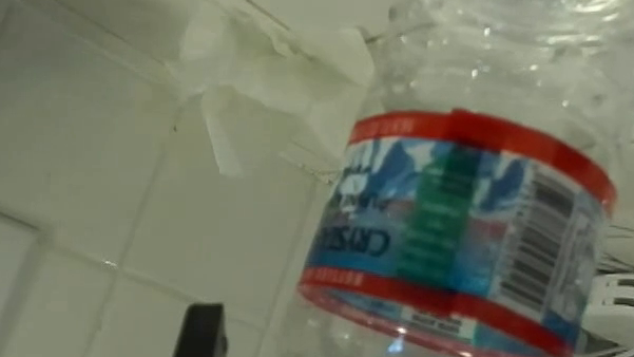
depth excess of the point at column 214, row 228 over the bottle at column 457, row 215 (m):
0.325
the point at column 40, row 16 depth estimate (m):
0.418
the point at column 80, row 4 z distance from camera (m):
0.395
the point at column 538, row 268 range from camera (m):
0.151
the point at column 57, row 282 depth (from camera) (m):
0.417
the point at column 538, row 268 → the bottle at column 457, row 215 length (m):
0.019
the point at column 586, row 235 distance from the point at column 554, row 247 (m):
0.009
